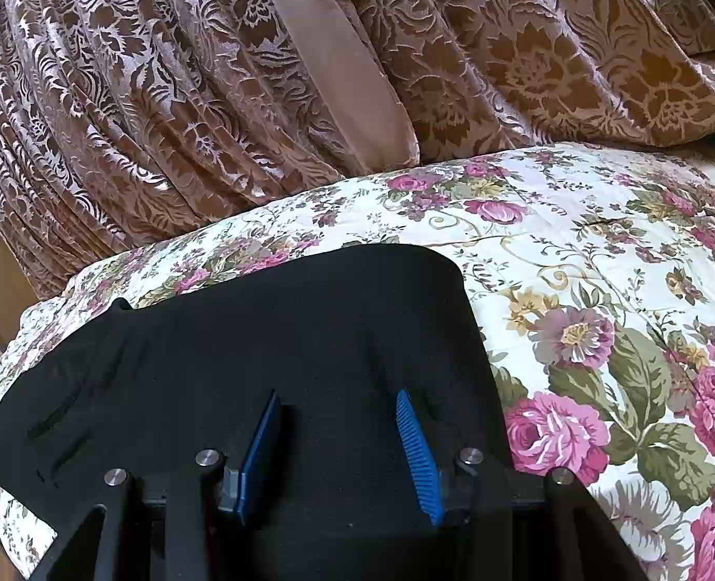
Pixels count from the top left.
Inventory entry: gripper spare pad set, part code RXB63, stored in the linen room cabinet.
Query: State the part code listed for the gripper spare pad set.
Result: The part code for the gripper spare pad set is RXB63.
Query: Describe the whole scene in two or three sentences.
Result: A piece of black fabric lies on a white cover printed with pink flowers and green leaves. Behind it hangs a shiny brown curtain with a leafy floral pattern and a plain band. The black fingers of a gripper with blue pads reach in from the bottom edge.
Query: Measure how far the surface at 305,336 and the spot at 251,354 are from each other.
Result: approx. 3 centimeters
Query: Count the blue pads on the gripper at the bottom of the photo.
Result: Two blue pads
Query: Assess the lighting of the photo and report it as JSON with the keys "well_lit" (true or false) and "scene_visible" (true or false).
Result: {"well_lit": true, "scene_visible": true}
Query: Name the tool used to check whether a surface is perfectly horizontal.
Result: A spirit level
